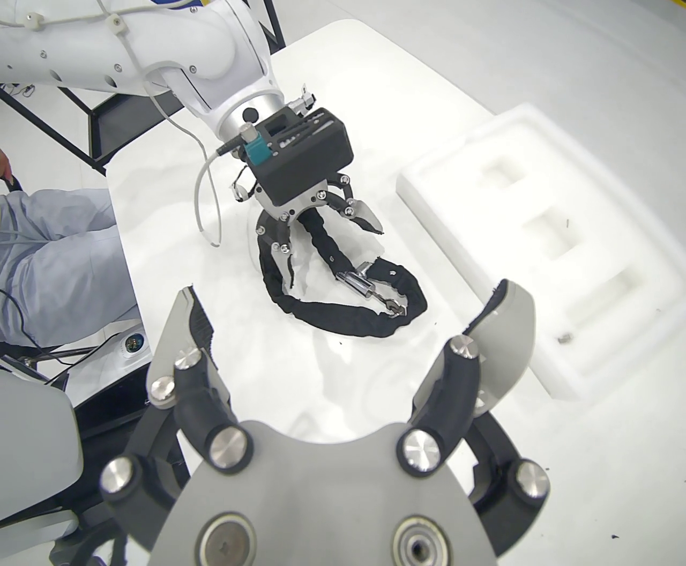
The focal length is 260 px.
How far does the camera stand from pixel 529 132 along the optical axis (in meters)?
0.31

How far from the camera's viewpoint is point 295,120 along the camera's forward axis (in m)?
0.19

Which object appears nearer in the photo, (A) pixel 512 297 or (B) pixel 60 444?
(A) pixel 512 297

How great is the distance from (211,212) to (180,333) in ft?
1.19

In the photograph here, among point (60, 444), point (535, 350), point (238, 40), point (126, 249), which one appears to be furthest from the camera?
point (126, 249)

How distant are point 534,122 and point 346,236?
286mm

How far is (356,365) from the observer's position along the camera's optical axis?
29.8 cm

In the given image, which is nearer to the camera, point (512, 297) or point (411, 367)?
point (512, 297)

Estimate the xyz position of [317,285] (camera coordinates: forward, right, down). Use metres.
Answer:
(0.336, -0.022, 0.017)

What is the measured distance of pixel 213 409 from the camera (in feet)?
0.22

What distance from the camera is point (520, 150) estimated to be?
308 millimetres

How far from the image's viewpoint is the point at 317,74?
468 mm

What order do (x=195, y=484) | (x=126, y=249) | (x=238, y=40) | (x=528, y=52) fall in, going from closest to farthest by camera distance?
(x=195, y=484)
(x=238, y=40)
(x=126, y=249)
(x=528, y=52)

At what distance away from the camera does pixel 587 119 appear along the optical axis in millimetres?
1019

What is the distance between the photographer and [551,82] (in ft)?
3.73

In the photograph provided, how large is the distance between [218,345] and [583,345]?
16.22 inches

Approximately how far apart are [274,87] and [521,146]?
1.000ft

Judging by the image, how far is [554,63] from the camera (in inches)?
46.30

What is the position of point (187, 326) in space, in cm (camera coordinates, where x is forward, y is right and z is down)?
(9.6, -5.5, 2.0)

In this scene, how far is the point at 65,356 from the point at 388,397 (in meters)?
0.83

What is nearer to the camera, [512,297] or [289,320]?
[512,297]

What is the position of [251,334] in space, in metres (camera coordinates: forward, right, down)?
(0.332, -0.107, 0.080)

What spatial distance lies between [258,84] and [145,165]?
375mm
